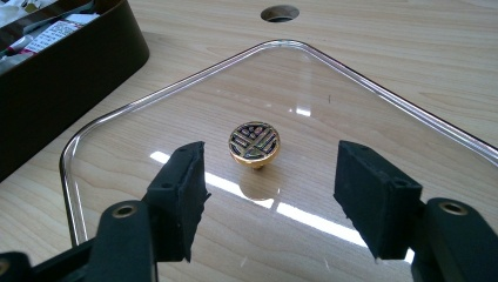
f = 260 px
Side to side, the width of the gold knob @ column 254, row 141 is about 3.4 centimetres.
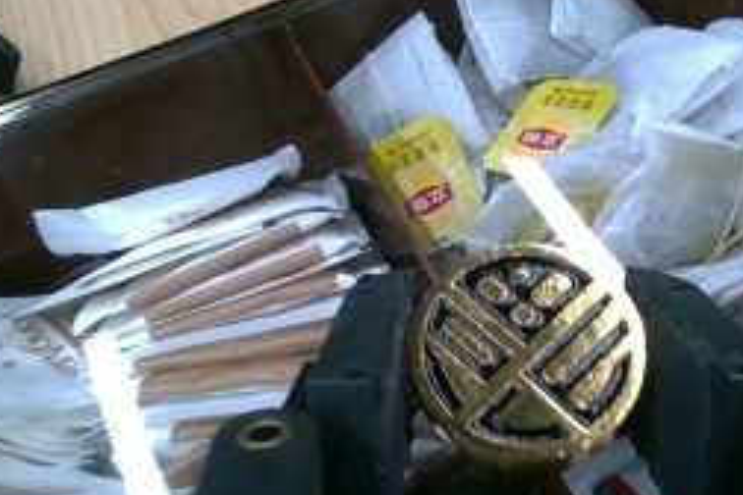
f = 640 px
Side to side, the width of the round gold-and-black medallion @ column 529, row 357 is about 3.1 centimetres.
